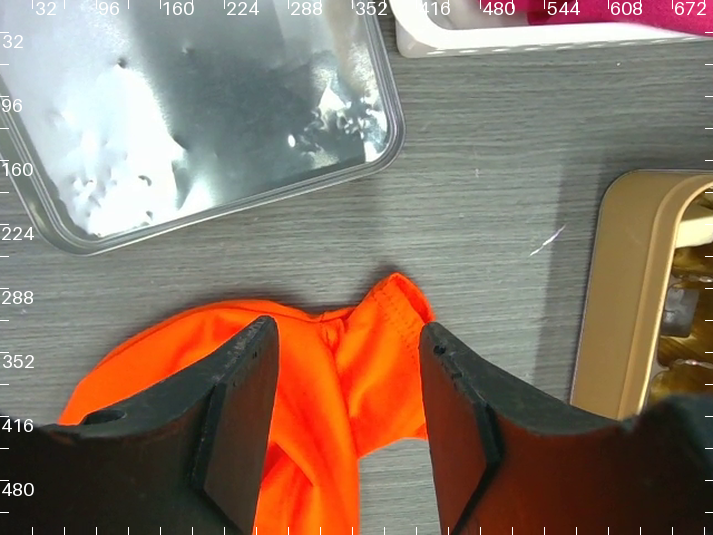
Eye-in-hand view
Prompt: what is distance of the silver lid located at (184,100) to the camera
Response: 23.1 centimetres.

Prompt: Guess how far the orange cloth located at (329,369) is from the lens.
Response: 25.1 centimetres.

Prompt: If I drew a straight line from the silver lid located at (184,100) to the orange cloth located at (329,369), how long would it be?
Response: 15.1 centimetres.

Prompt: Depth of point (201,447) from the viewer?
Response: 7.5 centimetres.

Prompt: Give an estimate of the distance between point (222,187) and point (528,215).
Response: 16.1 centimetres.

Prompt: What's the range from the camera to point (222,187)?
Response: 24.3 centimetres.

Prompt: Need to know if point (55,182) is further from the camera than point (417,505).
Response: Nope.

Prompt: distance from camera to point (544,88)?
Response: 24.2 centimetres.

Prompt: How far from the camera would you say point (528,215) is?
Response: 25.9 centimetres.

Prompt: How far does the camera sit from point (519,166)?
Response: 25.1 centimetres.

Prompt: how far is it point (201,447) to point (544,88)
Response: 23.7 centimetres.

